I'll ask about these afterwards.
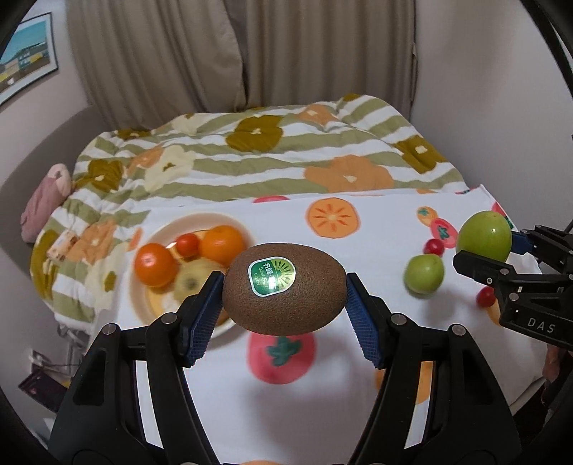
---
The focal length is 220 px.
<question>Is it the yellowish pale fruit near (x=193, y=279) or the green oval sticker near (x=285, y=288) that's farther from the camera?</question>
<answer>The yellowish pale fruit.</answer>
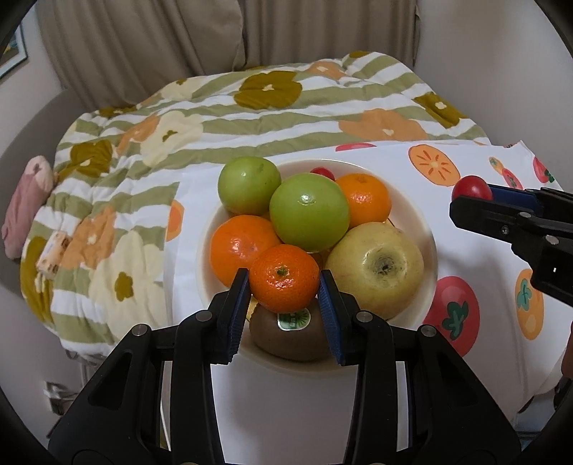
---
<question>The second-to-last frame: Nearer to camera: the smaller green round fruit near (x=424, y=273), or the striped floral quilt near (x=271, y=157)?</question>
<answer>The smaller green round fruit.</answer>
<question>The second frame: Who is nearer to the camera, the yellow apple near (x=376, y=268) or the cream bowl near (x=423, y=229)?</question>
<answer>The yellow apple.</answer>
